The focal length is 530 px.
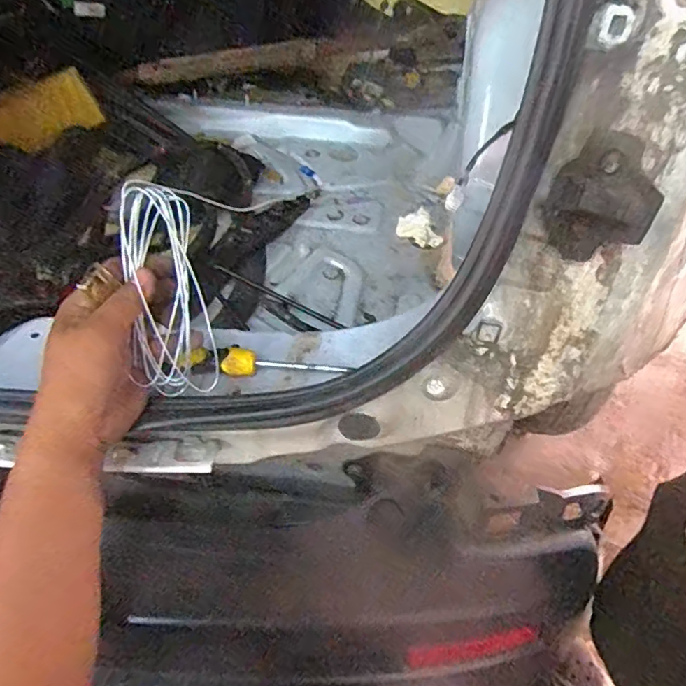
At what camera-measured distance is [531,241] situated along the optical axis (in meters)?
0.428

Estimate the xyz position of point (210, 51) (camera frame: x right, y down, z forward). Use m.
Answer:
(-0.298, -0.656, 1.206)

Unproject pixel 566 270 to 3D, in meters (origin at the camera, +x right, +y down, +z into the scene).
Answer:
(0.185, -0.060, 0.439)

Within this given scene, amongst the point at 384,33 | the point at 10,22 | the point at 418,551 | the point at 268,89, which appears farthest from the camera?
the point at 384,33

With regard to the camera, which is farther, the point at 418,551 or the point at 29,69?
the point at 29,69

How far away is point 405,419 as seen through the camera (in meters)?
0.497

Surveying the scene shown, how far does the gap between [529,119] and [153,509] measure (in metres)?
0.453

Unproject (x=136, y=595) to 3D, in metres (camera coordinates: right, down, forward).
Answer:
(-0.183, 0.224, 0.469)

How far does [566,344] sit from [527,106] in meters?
0.208

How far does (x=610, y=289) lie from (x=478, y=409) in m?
0.154

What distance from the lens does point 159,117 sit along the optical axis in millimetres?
1212

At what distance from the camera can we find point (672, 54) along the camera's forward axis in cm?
36.2

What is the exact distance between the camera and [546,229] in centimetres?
42.2

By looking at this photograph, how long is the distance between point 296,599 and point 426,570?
0.138m

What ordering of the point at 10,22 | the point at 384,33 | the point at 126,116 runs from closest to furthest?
the point at 10,22, the point at 126,116, the point at 384,33

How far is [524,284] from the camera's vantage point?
0.448 metres

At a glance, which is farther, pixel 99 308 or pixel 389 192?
pixel 389 192

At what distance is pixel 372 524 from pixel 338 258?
0.493 m

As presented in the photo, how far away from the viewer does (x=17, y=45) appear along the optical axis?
3.032ft

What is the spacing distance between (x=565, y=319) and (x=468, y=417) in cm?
12.4

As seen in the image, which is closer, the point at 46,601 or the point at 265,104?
the point at 46,601

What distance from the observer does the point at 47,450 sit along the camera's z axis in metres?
0.366

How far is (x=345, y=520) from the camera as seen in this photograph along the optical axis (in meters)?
0.570
